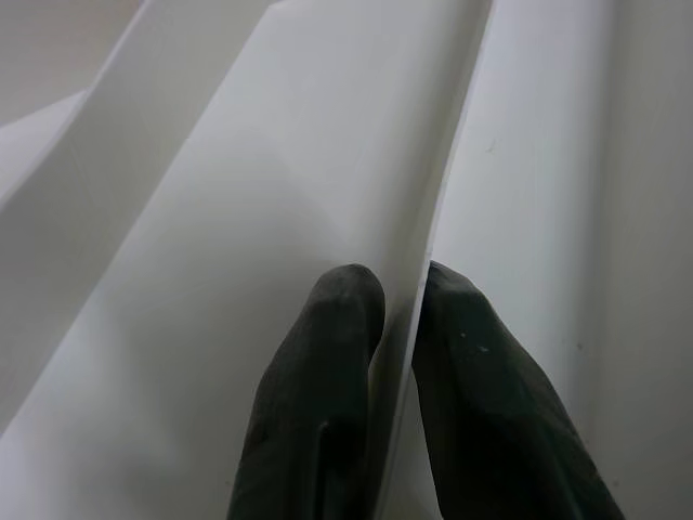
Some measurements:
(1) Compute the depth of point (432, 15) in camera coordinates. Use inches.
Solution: 6.2 inches
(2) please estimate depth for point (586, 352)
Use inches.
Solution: 3.9 inches
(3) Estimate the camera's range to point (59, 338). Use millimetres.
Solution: 116 millimetres
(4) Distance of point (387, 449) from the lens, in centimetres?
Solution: 7.5 centimetres
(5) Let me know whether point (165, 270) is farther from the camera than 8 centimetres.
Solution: Yep
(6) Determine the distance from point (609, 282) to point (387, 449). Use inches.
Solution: 2.8 inches
